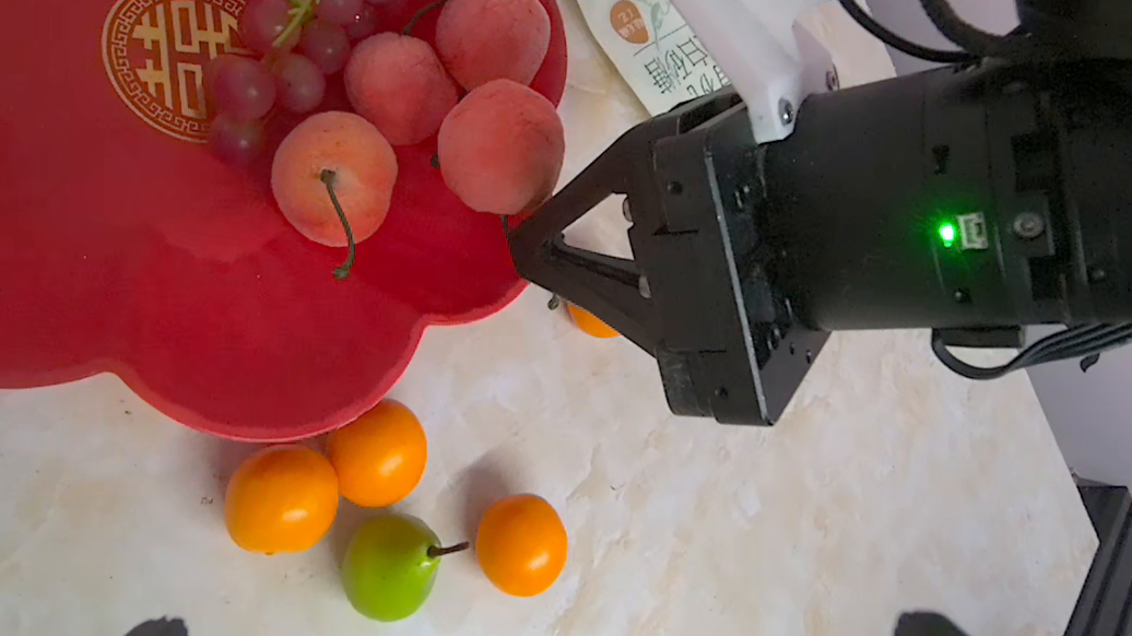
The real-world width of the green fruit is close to 2.9 centimetres.
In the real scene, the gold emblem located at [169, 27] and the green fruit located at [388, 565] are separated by 18.6 centimetres, point to point.
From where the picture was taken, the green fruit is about 23.0 centimetres away.
